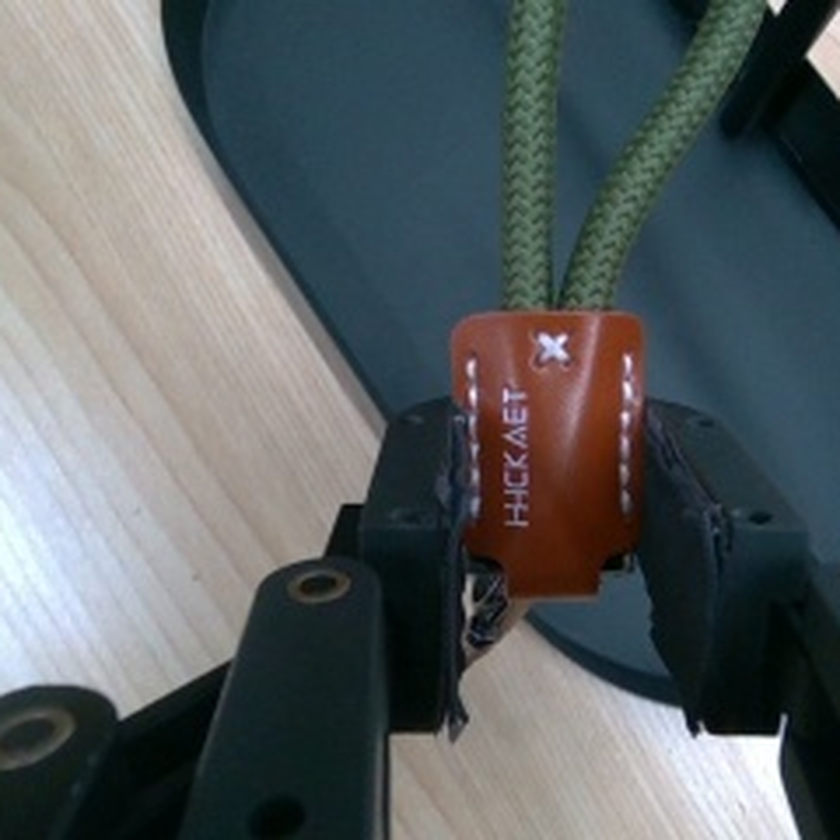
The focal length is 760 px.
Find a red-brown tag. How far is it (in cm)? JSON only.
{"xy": [544, 365], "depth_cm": 9.5}
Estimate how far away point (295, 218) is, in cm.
23.7
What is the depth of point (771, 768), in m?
0.219
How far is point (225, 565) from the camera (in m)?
0.225
